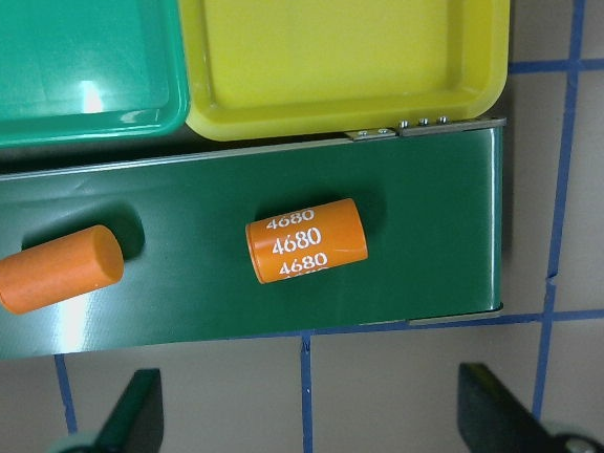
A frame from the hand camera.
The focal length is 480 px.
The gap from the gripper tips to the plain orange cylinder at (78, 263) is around 246 millimeters.
